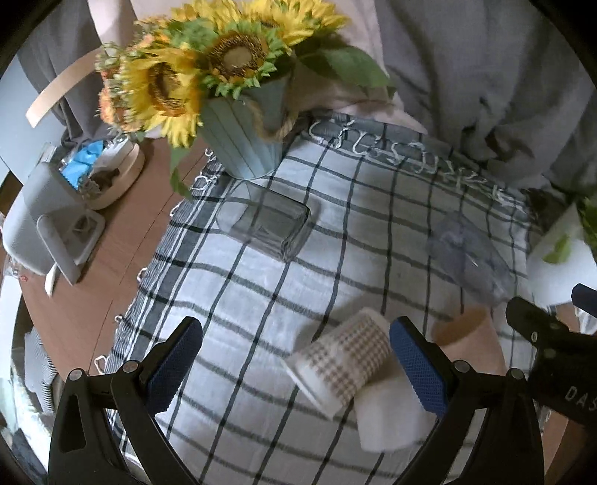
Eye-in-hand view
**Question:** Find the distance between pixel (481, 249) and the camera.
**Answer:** 10.3 inches

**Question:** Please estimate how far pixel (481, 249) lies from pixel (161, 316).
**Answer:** 18.1 inches

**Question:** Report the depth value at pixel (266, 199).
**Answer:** 11.6 inches

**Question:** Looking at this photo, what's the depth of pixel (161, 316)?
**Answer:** 9.6 inches

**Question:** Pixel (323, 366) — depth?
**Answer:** 6.3 inches

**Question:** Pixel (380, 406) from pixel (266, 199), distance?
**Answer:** 10.5 inches

